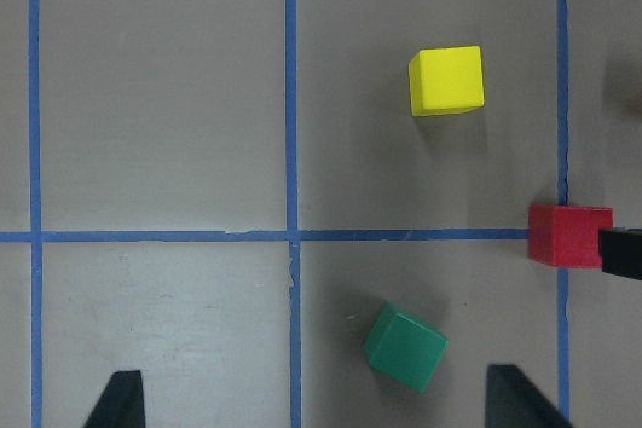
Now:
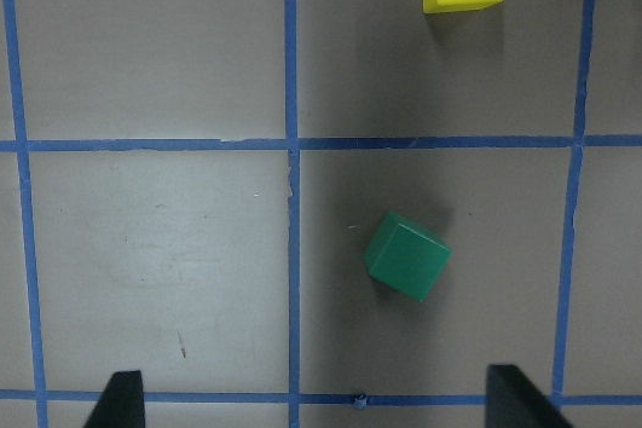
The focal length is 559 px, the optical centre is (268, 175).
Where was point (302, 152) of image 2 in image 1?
[303, 244]
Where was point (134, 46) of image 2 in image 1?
[147, 145]
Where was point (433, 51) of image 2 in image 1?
[422, 150]
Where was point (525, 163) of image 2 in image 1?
[515, 255]
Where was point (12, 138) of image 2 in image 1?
[28, 229]
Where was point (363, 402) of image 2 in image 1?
out of view
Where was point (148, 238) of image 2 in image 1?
[152, 328]
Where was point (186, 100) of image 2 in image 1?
[194, 195]
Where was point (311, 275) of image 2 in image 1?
[312, 365]
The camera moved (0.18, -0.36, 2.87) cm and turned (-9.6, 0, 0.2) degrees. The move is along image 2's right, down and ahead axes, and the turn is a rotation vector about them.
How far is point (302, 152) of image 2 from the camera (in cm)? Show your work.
In image 1: (303, 244)
Lens distortion: small
Corrected for the turn = (303, 244) rotated by (9.6, 0, -0.2) degrees = (303, 150)
Parallax in y = 150 - 152 = -2 px, too small to triangulate
Depth ≈ 48.6 cm
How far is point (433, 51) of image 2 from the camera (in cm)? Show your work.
In image 1: (422, 150)
Lens distortion: small
Corrected for the turn = (422, 150) rotated by (9.6, 0, -0.2) degrees = (425, 54)
Parallax in x = 425 - 433 = -8 px, too small to triangulate
Depth ≈ 46.8 cm
